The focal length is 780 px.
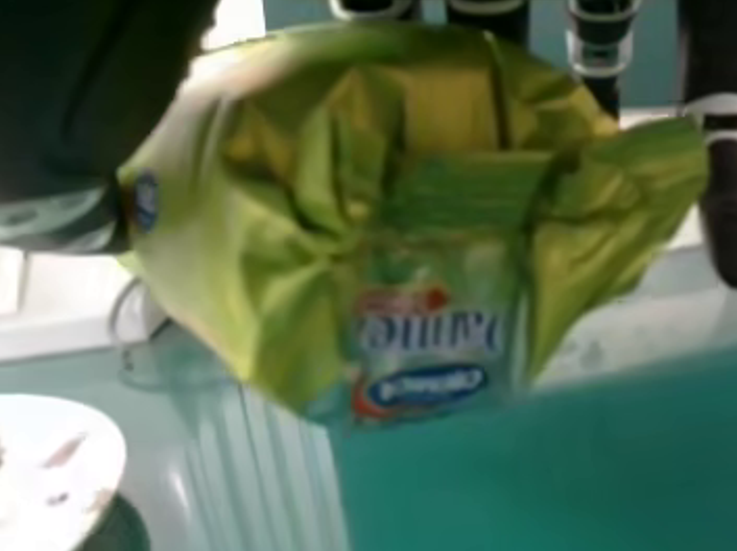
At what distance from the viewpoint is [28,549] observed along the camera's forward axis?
0.206 metres

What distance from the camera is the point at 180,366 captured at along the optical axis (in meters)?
0.461

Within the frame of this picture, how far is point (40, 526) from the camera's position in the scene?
0.222m

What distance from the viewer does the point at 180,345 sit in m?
0.495

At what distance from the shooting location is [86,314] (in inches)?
20.22
